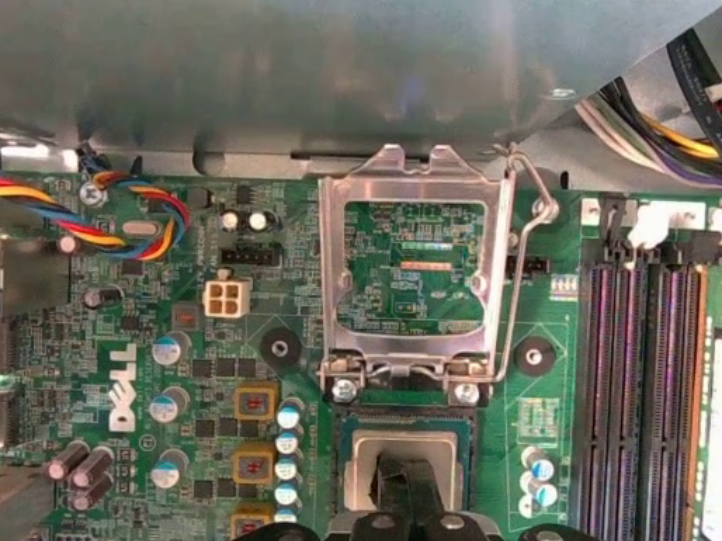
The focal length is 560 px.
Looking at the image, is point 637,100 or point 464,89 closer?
point 464,89

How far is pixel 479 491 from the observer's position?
0.543 feet

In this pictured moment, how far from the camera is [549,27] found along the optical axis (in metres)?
0.066

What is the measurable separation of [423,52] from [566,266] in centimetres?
10.5

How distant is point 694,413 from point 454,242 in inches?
3.32

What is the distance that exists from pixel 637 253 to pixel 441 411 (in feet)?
0.236

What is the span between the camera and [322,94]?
100 millimetres

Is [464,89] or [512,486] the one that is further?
[512,486]

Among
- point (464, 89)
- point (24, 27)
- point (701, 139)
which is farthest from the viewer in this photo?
point (701, 139)

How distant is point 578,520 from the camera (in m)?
0.161

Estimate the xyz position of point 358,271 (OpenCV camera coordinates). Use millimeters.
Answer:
(-1, 0, 163)

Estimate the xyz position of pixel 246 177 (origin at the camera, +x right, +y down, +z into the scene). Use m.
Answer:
(-0.035, -0.029, 0.172)

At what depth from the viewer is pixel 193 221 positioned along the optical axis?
0.163 meters

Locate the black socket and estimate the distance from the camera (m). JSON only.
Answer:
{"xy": [403, 419], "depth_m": 0.161}

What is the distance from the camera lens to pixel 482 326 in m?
0.156

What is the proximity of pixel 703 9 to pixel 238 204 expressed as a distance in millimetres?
127

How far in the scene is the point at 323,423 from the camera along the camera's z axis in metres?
0.165

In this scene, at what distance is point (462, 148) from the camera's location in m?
0.152
